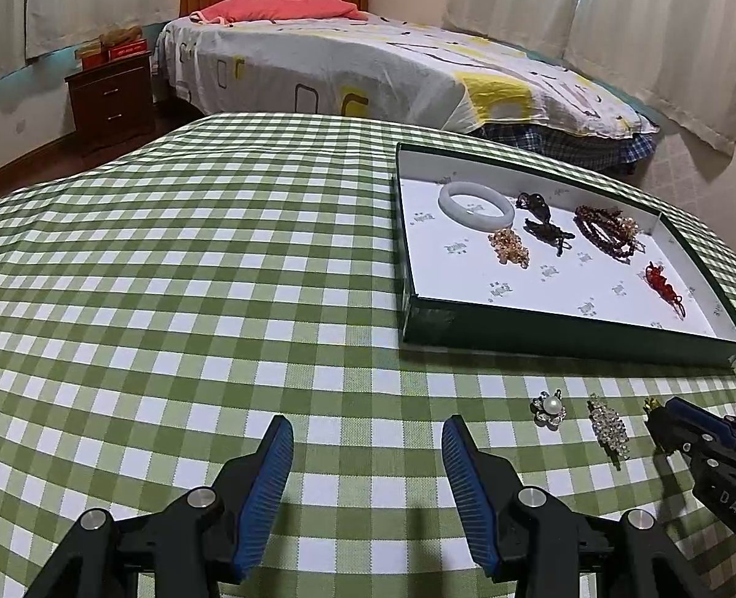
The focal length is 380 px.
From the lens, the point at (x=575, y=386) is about 19.6 centimetres away.
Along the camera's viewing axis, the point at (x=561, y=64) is 146.1 centimetres out.
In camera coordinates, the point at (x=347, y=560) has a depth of 12.2 centimetres.
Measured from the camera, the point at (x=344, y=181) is 33.3 centimetres away.
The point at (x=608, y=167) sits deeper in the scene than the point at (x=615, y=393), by 95.9 centimetres.
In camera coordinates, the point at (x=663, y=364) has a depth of 21.8 centimetres.
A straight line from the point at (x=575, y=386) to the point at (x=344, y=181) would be 25.4 centimetres long.
